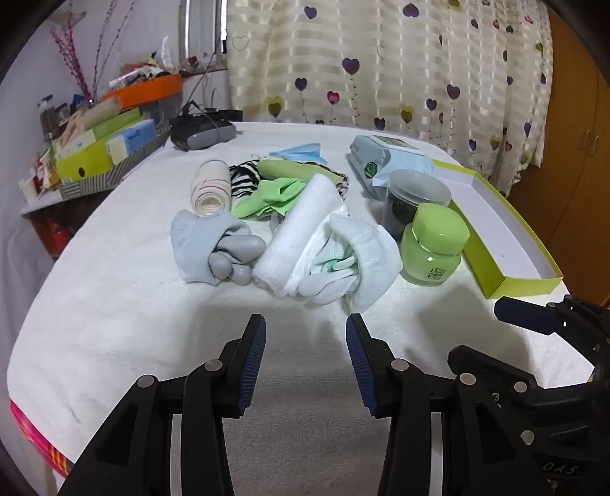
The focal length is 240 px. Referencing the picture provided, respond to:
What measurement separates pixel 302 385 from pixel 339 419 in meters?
0.033

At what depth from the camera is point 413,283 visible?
194mm

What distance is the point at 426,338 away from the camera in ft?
0.509

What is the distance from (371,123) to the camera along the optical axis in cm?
68.8

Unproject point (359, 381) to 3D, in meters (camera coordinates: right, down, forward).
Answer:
(0.023, 0.051, 0.086)

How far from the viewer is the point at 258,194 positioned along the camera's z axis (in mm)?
250

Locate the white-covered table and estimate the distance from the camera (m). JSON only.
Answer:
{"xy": [114, 324], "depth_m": 0.145}

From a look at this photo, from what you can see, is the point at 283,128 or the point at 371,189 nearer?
the point at 371,189

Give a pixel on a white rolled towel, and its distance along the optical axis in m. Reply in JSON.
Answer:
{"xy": [296, 237], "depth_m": 0.169}

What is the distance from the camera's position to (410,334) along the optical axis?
0.158m

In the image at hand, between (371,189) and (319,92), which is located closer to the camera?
(371,189)

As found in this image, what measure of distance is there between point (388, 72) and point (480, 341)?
0.803m

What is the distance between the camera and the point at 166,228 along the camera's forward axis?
0.234 meters

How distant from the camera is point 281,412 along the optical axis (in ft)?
0.390

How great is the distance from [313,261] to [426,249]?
0.091 m

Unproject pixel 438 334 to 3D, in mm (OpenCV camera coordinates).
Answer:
(106, 60, 157)

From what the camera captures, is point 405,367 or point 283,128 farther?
point 283,128

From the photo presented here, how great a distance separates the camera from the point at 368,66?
0.546 metres

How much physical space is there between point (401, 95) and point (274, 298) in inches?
33.23
